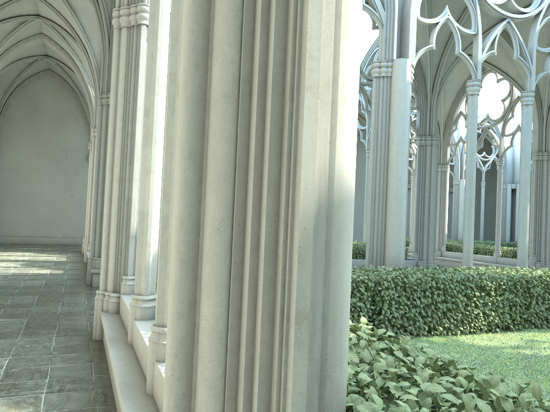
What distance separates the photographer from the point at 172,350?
1.55m

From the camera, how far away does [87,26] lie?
44.5 ft

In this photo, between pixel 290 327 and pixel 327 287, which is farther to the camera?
pixel 327 287

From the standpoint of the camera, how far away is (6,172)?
67.5 feet

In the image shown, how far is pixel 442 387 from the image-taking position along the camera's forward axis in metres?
1.84

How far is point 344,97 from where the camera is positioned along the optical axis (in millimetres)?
1683

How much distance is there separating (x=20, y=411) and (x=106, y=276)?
2.30m

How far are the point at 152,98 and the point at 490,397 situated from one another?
362 cm

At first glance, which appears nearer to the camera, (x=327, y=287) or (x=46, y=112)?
(x=327, y=287)

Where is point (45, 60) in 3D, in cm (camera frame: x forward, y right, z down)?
(1990, -957, -609)

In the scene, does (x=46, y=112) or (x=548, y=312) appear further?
(x=46, y=112)

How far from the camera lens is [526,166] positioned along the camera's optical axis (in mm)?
8529

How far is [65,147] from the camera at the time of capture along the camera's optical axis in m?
21.5

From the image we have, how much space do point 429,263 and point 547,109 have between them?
262 inches

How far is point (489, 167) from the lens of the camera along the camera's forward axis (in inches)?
1010

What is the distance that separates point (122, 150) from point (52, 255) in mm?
11990

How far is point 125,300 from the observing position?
522 centimetres

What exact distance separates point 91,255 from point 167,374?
9216 millimetres

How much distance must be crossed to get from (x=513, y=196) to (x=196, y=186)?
28247 mm

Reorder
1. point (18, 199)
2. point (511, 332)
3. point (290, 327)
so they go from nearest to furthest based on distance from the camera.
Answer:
point (290, 327) < point (511, 332) < point (18, 199)

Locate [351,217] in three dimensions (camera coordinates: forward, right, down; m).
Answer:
(1.72, 0.27, 0.04)

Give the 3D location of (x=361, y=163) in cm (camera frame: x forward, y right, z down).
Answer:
(2745, 497, -246)

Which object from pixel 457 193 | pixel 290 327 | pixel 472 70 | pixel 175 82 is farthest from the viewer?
pixel 457 193
